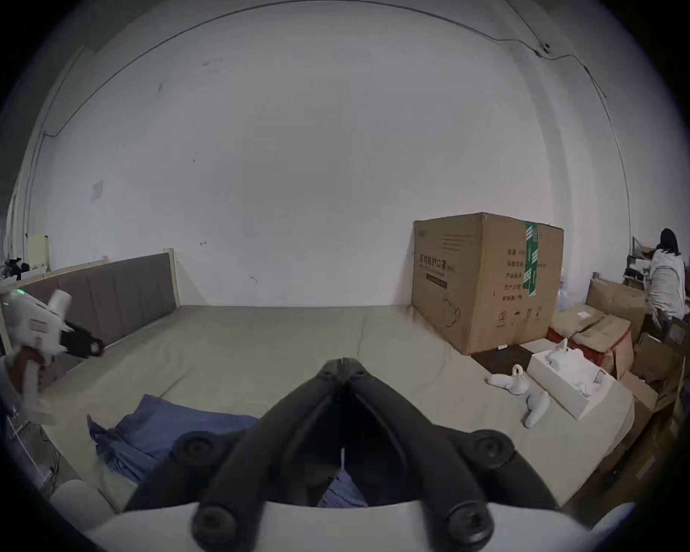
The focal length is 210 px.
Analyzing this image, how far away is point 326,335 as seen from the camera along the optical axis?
83.4cm

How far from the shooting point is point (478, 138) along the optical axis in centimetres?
106.6

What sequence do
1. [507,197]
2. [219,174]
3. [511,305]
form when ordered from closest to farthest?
1. [511,305]
2. [219,174]
3. [507,197]

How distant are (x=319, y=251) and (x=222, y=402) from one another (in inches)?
34.98

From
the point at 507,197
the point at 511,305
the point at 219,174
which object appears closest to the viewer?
the point at 511,305

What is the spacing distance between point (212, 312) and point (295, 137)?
43.51 inches

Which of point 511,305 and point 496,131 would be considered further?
point 496,131

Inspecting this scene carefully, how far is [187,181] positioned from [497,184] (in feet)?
6.795

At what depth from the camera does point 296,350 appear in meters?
0.710

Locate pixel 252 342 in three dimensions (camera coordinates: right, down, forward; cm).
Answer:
(-35.5, 25.8, 74.3)

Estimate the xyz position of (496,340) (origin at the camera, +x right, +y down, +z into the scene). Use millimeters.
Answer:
(576, 245, 647)

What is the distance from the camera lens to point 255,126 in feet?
3.232

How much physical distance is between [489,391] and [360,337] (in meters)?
0.512

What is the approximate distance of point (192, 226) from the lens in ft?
3.499

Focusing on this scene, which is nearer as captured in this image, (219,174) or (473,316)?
(473,316)

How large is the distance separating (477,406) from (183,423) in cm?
70.9

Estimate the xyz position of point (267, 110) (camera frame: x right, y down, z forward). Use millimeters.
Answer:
(-463, -1007, 970)

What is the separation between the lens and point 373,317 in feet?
3.391

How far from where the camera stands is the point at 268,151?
1026 mm

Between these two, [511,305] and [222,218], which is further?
[222,218]

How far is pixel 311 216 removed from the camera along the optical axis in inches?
44.04

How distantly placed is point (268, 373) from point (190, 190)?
3.947ft

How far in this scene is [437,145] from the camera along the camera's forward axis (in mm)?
1074
